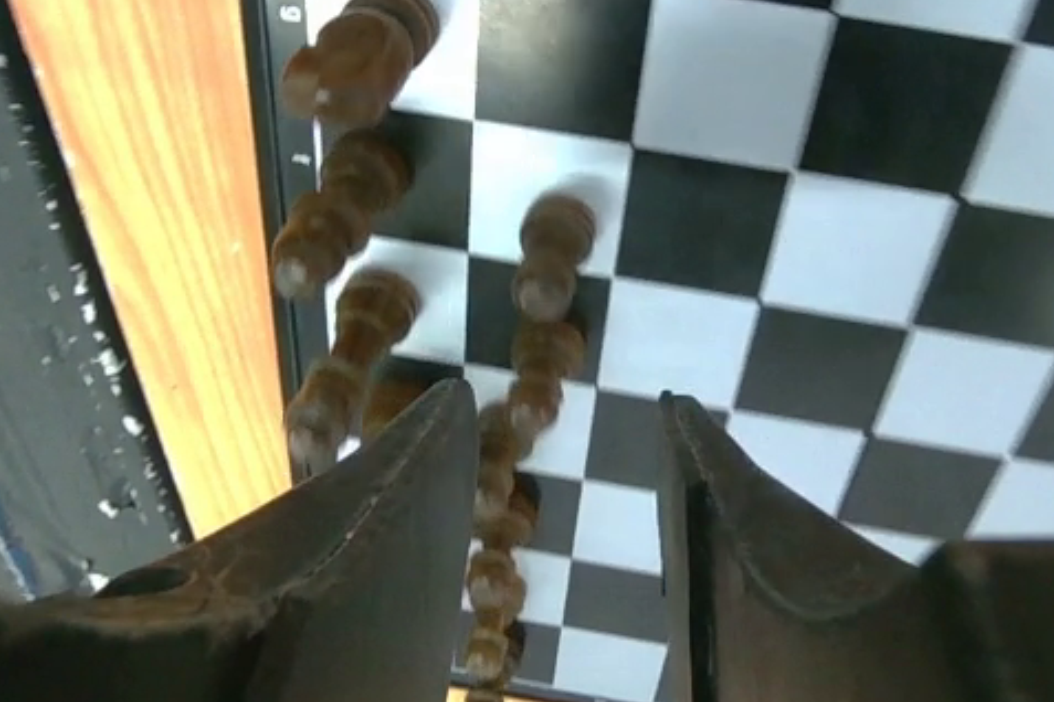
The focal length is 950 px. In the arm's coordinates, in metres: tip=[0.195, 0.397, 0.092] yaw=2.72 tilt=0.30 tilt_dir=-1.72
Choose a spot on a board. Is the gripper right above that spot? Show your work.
Board: pixel (977, 62)
Where the gripper would land: (596, 234)
Error right in the image ≈ 0.069 m
Error up in the image ≈ 0.037 m
Image right, in the arm's axes = (cos(yaw), sin(yaw)) = (cos(2.72), sin(2.72)) = (-0.912, 0.409)
Image up, in the arm's axes = (-sin(yaw), cos(yaw)) = (-0.409, -0.912)
Move = error right · image right + error up · image up = 0.069 · (-0.912, 0.409) + 0.037 · (-0.409, -0.912) = (-0.078, -0.006) m
Target = tip + move = (0.195, 0.397) + (-0.078, -0.006) = (0.117, 0.391) m
Length of the move = √((-0.078)² + (-0.006)²) = 0.078 m
Lined up (within 0.02 m)? 0.078 ≥ 0.02, so no
